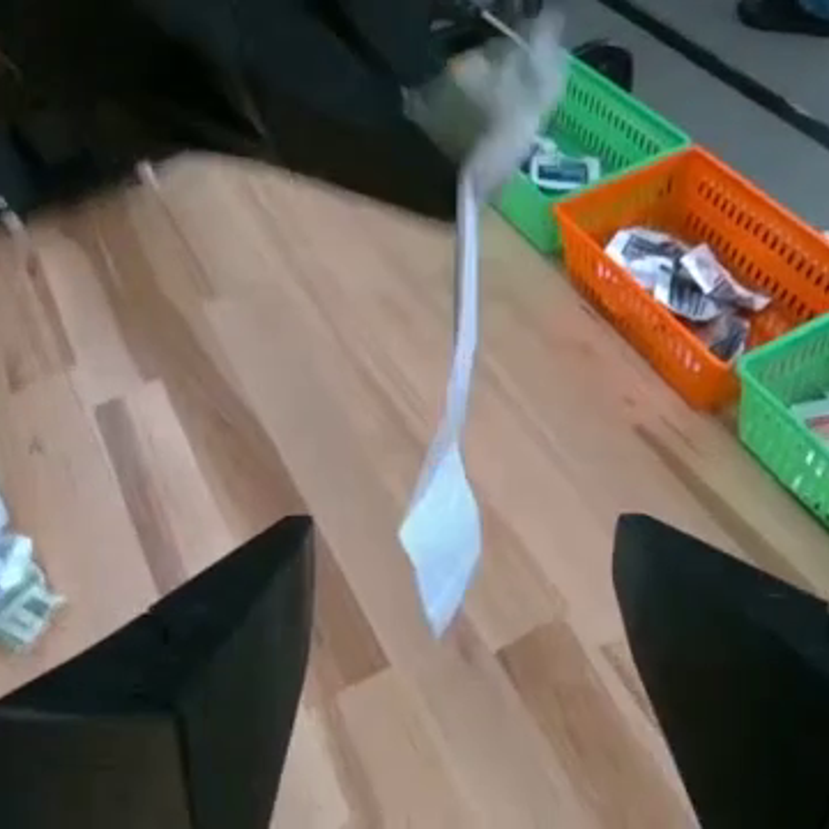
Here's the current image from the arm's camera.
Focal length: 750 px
Q1. Rotate the picture 90 degrees clockwise: which edge, bottom or top, is the orange basket at (685, 196) now closer to?
A1. Bottom

Q2. If an object at the centre and the orange basket at (685, 196) were listed from right to left, would the orange basket at (685, 196) be listed before or after the centre object?
A2. Before

